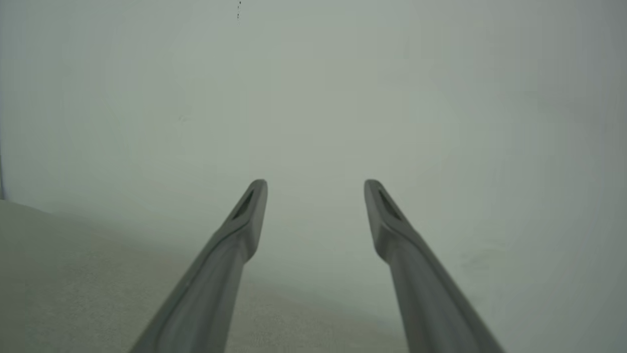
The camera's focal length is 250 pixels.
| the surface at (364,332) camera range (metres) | 0.40 |
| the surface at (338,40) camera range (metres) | 0.49 |
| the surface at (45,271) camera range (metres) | 0.34 |
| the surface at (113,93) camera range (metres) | 0.60 |
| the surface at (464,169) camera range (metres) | 0.50 |
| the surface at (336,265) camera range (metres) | 0.59 |
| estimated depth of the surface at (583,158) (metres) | 0.46 |
